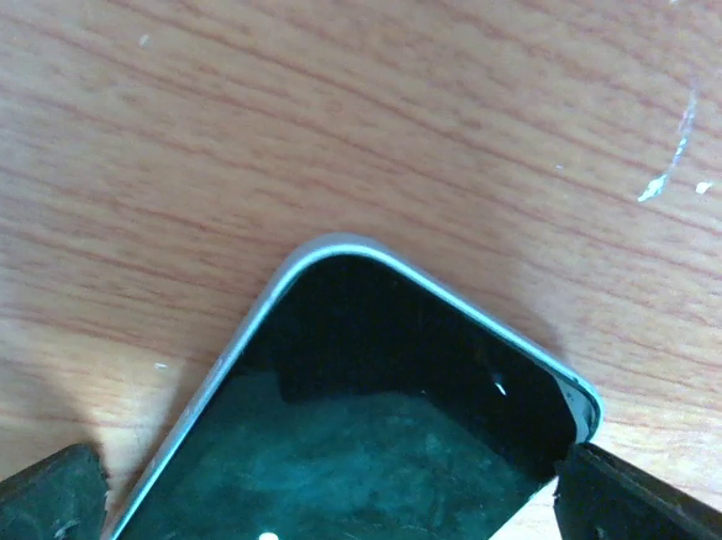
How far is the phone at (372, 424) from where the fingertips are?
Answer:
1.5 cm.
